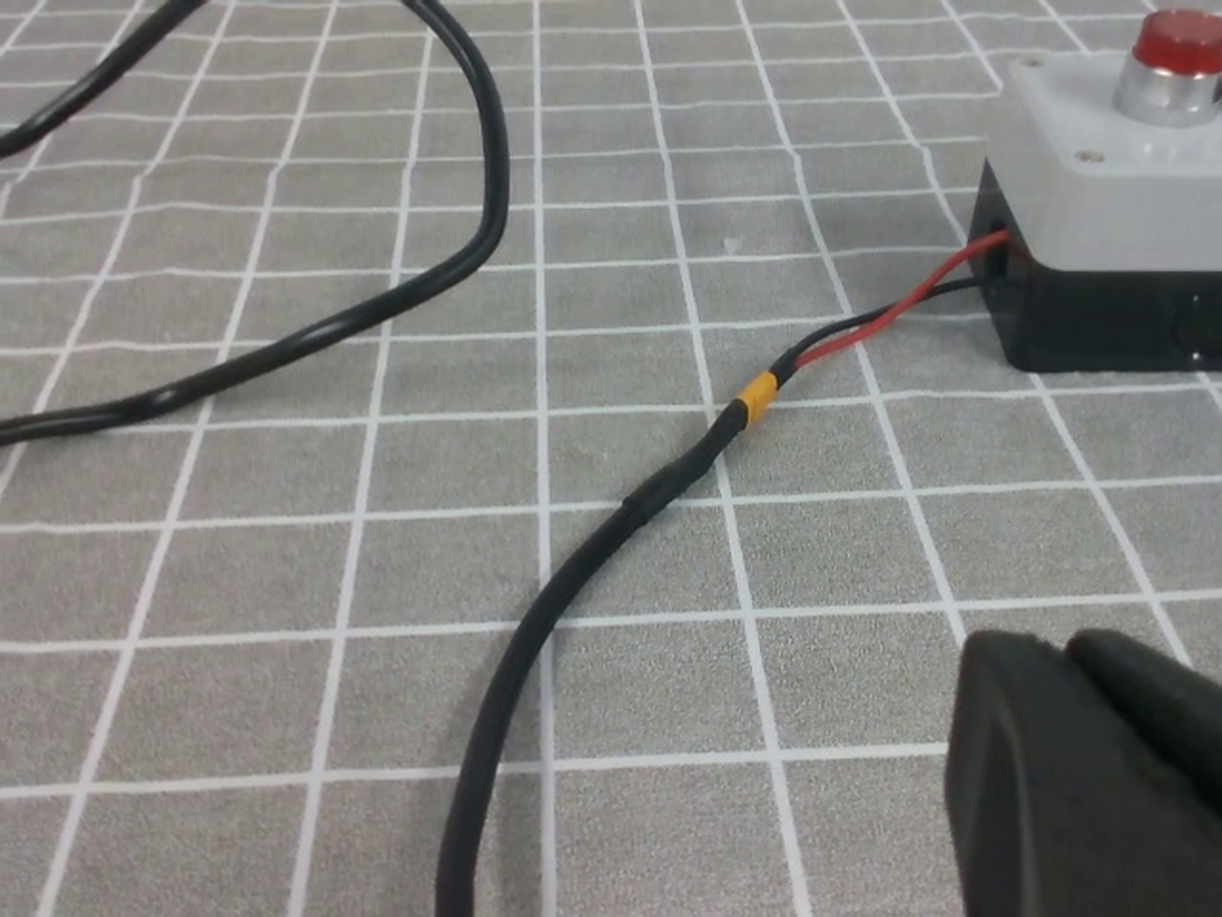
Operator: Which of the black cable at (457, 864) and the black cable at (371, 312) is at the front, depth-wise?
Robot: Of the black cable at (457, 864) and the black cable at (371, 312), the camera is closer to the black cable at (457, 864).
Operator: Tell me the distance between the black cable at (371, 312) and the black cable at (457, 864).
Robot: The 3D distance between the black cable at (371, 312) and the black cable at (457, 864) comes to 164 millimeters.
